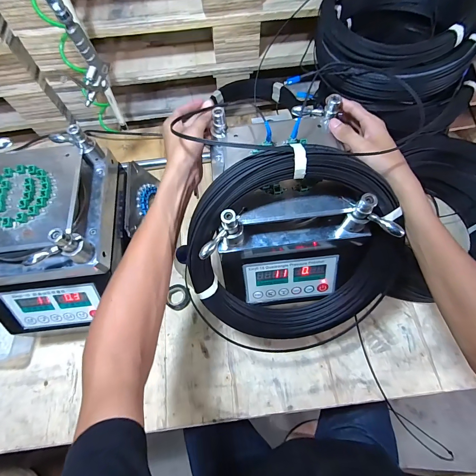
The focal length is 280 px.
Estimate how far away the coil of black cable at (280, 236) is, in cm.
41.3
